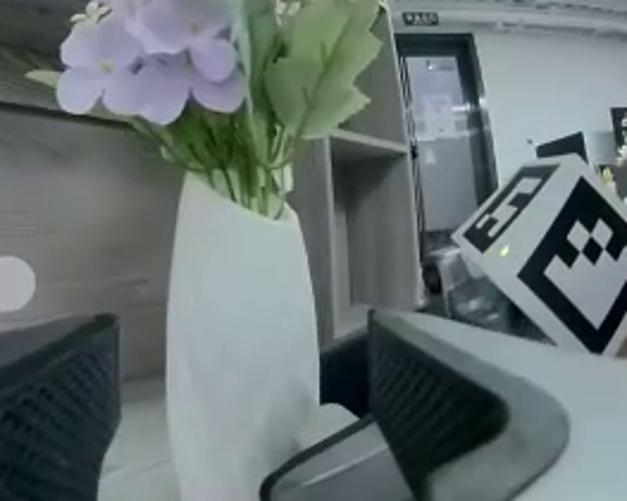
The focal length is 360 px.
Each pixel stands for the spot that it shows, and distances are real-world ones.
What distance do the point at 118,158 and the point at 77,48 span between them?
0.26 metres

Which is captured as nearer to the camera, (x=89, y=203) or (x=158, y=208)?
(x=89, y=203)

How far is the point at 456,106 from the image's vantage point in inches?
134.08

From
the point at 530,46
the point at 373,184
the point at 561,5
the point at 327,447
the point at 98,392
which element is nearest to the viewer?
the point at 98,392

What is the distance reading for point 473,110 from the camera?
3.41 meters

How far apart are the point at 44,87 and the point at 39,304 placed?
0.21 metres

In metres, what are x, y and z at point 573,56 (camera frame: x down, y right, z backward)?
(-1.899, 2.985, -3.277)

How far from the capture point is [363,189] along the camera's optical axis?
661 millimetres

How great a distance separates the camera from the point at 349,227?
699mm

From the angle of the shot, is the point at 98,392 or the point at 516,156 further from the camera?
the point at 516,156

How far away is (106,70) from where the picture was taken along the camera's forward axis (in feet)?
0.33

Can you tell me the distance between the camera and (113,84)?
0.10 m

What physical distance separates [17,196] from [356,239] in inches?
21.97

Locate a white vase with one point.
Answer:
(241, 373)

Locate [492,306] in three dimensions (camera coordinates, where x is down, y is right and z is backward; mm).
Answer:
(27, 79, -161)

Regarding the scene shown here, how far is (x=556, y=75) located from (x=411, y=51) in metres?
1.64

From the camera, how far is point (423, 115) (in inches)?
133.89

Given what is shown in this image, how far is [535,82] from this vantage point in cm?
330.7
